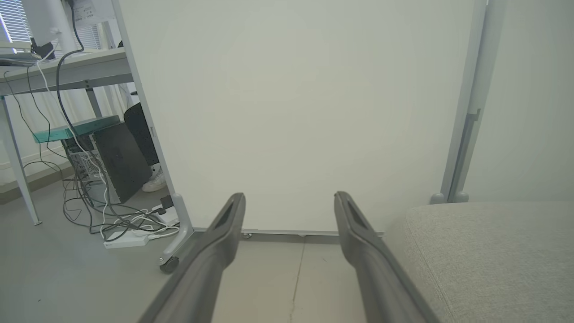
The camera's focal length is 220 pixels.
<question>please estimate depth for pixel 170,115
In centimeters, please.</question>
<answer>Close to 71 centimeters.</answer>
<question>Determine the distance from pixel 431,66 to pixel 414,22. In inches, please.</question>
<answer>Roughly 5 inches.</answer>
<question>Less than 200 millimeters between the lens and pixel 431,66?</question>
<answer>nope</answer>
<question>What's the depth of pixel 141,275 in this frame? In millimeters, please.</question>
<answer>Roughly 758 millimeters from the viewpoint.</answer>
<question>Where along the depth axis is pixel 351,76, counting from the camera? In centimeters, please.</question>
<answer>Pixel 351,76 sits about 60 centimeters away.</answer>
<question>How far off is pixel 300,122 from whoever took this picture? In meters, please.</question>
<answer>Roughly 0.67 meters from the viewpoint.</answer>
